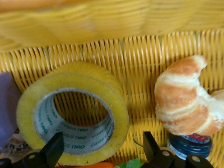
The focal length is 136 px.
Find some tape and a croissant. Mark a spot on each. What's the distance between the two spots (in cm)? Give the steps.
Tape: pixel (71, 112), depth ≈ 18.7 cm
Croissant: pixel (185, 101), depth ≈ 13.5 cm
Gap across the image ≈ 13.2 cm
Depth gap = 18.7 - 13.5 = 5.2 cm
Straight-line distance = sqrt(gap across the image^2 + depth gap^2) = sqrt(13.2^2 + 5.2^2) = 14.2 cm
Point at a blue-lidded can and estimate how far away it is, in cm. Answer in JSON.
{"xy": [190, 143], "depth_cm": 16.0}
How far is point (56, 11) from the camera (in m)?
0.09
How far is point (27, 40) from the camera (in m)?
0.13
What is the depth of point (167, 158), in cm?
9.8
